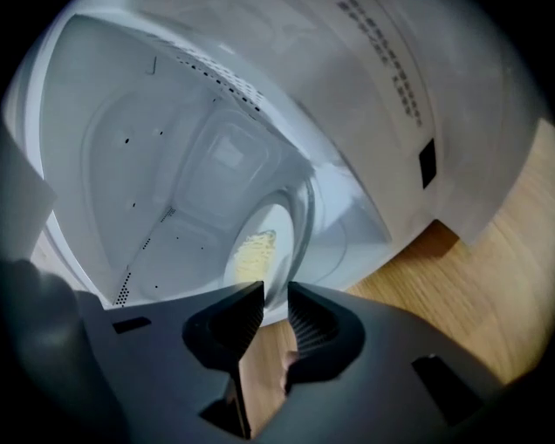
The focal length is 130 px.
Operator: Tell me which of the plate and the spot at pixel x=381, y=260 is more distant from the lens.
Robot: The plate
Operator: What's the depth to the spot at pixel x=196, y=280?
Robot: 22.5 centimetres
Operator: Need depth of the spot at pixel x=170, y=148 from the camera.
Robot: 17.6 centimetres
